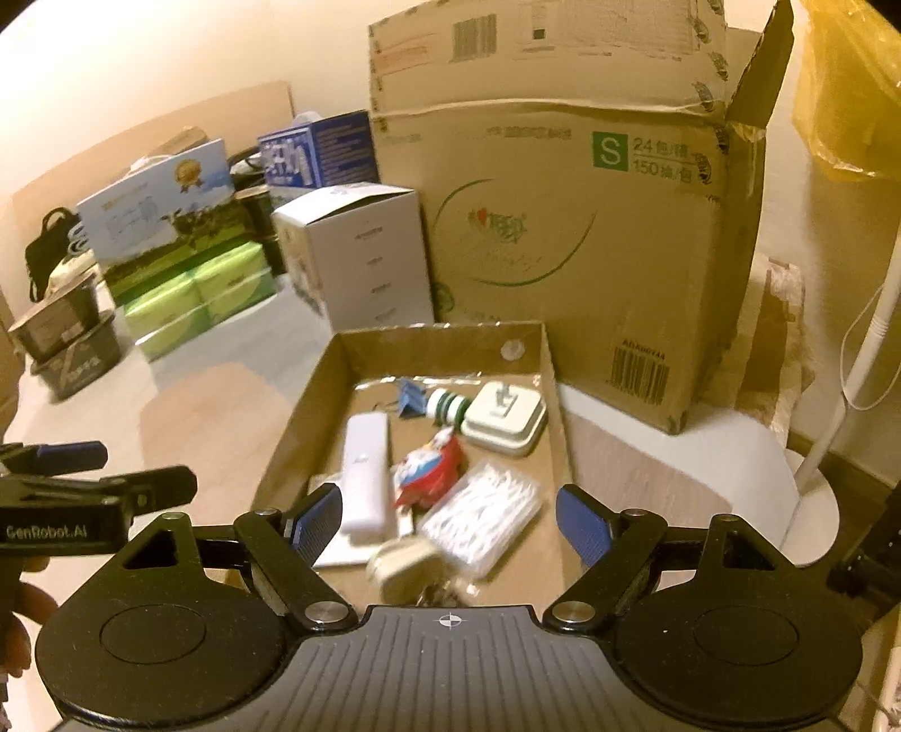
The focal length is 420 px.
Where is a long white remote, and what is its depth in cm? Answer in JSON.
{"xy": [364, 468], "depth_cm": 33.0}
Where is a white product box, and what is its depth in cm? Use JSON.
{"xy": [352, 245], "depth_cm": 41.2}
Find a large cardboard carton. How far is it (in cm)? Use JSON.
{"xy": [580, 148], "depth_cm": 27.0}
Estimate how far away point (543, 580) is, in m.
0.27
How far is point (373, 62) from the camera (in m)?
0.38
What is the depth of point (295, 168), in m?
0.51
